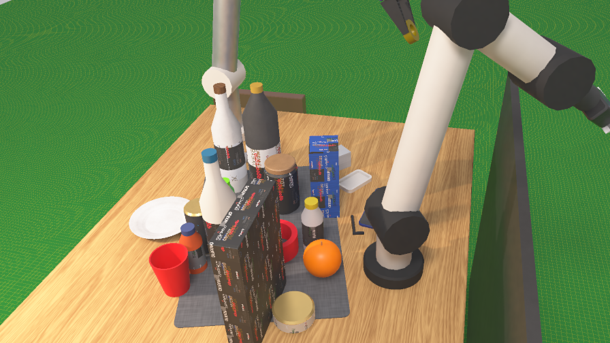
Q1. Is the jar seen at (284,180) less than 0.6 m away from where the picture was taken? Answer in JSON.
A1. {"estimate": false}

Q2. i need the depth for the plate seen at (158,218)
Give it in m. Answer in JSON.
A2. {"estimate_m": 1.31}

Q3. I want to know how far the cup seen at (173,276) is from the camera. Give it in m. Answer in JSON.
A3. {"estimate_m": 1.05}

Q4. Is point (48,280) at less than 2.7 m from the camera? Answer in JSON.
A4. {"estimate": true}

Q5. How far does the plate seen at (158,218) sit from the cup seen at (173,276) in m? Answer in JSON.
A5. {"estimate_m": 0.30}

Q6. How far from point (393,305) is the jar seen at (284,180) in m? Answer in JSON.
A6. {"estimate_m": 0.39}

